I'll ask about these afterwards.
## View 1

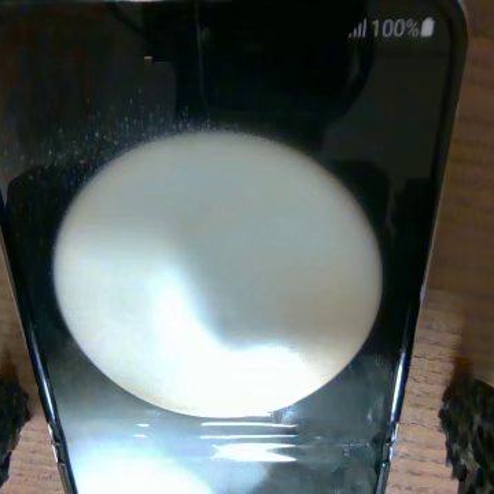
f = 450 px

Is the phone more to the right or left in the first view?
left
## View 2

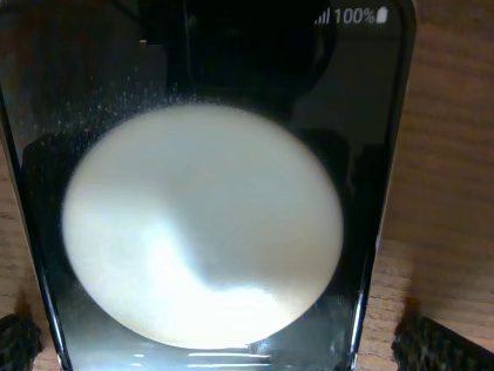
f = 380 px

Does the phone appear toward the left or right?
left
